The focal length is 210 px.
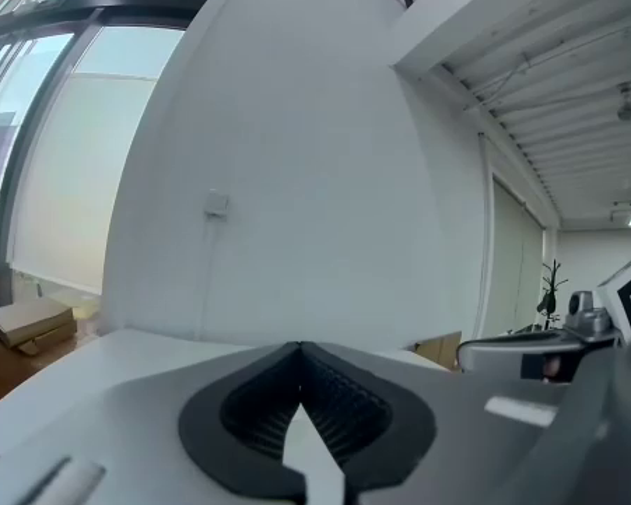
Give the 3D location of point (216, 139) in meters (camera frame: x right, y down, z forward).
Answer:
(-0.379, -0.436, 0.694)

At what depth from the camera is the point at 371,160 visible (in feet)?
3.19

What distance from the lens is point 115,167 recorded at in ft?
2.52

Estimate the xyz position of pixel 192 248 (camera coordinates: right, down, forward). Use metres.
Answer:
(-0.438, -0.012, 0.681)

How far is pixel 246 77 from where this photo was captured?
0.72 m

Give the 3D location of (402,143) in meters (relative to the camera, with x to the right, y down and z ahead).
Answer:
(0.500, -0.613, 1.069)

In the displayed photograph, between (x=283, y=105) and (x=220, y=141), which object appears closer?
(x=220, y=141)

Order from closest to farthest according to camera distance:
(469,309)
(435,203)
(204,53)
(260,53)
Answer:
(204,53)
(260,53)
(435,203)
(469,309)

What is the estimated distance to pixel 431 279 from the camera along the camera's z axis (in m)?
1.17

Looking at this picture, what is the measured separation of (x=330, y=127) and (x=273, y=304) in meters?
0.82

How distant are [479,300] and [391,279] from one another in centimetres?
109.2

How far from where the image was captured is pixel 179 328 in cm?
66.3

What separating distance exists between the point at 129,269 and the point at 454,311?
1787 millimetres

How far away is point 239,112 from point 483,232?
1.92 m

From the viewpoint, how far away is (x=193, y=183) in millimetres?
672

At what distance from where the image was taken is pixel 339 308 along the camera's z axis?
2.982ft

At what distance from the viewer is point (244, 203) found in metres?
0.75

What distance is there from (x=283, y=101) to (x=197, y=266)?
78.0 cm

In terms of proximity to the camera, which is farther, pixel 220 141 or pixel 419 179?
pixel 419 179

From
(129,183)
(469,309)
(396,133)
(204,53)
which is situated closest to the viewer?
(129,183)

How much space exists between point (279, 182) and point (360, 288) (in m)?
0.58

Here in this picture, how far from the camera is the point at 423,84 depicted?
3.949 feet
